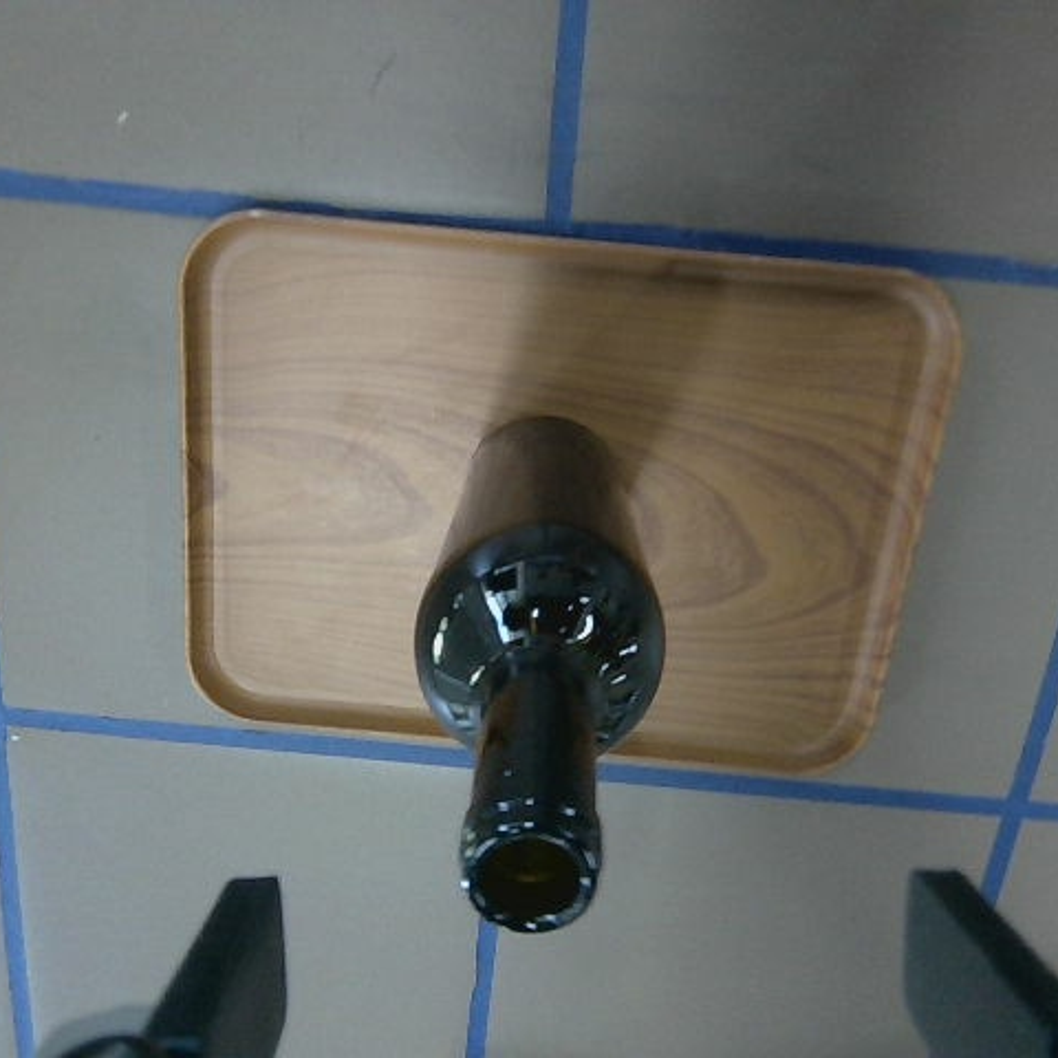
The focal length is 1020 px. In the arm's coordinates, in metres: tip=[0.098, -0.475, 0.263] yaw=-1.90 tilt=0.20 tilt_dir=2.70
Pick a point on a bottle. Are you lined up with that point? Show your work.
Bottle: at (538, 629)
Where the gripper would land: (567, 628)
Error right in the image ≈ -0.007 m
Error up in the image ≈ 0.000 m
Image right, in the arm's axes = (cos(yaw), sin(yaw)) = (cos(-1.90), sin(-1.90)) = (-0.323, -0.946)
Image up, in the arm's axes = (-sin(yaw), cos(yaw)) = (0.946, -0.323)
Move = error right * image right + error up * image up = -0.007 * (-0.323, -0.946) + 0.000 * (0.946, -0.323) = (0.002, 0.007) m
Goal = tip + move = (0.098, -0.475) + (0.002, 0.007) = (0.100, -0.468) m
Distance to move = sqrt(0.002^2 + 0.007^2) = 0.007 m
Lined up (within 0.02 m)? 0.007 < 0.02, so yes
